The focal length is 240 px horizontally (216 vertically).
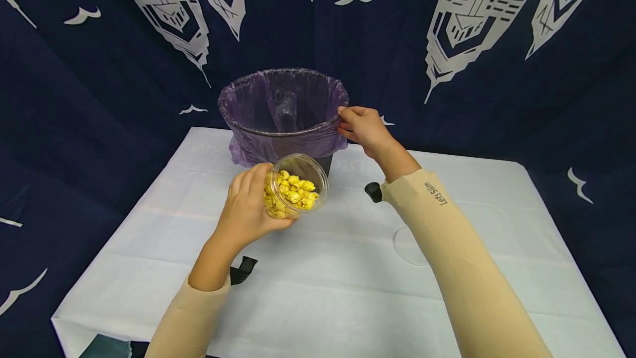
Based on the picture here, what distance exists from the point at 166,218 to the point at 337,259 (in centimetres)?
42.0

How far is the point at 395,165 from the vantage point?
324 mm

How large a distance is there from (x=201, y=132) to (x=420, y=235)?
720 mm

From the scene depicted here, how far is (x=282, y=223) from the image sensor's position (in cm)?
34.8

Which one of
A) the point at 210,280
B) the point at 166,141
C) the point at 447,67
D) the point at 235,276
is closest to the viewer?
the point at 210,280

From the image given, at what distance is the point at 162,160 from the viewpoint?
0.657 meters

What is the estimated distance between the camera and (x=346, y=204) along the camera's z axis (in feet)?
1.950

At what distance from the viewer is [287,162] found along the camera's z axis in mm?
420

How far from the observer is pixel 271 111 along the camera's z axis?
551mm

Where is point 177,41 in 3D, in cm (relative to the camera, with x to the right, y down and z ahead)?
(-29.9, -34.1, 52.7)

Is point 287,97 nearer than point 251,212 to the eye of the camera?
No

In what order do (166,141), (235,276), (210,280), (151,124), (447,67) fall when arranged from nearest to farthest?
(210,280) < (235,276) < (447,67) < (151,124) < (166,141)

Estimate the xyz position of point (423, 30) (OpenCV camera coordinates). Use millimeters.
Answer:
(220, -326, 466)

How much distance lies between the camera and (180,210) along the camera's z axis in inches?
23.10

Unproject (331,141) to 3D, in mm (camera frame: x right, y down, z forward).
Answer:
(37, -81, 451)

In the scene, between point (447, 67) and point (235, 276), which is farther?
point (447, 67)

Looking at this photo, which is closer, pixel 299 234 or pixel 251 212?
pixel 251 212

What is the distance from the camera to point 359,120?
1.186 ft

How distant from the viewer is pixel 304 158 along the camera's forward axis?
1.179 ft

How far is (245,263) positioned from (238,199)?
141 millimetres

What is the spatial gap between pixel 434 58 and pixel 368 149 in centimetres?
31.5

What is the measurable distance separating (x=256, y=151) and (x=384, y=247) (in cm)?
35.4

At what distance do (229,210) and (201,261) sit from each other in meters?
0.082
